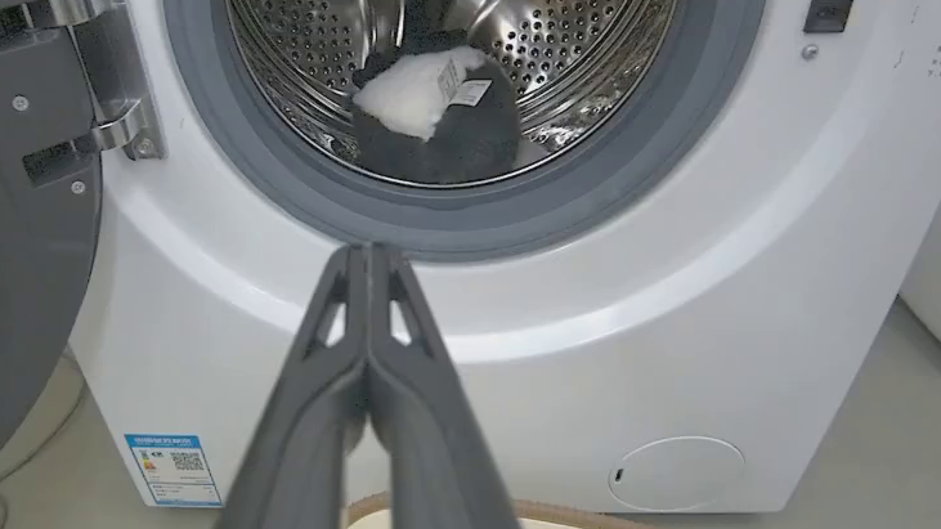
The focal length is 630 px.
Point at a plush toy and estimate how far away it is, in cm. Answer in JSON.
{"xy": [438, 116], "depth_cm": 49.6}
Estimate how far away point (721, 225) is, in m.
0.420
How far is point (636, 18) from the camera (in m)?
0.425
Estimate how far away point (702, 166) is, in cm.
40.2
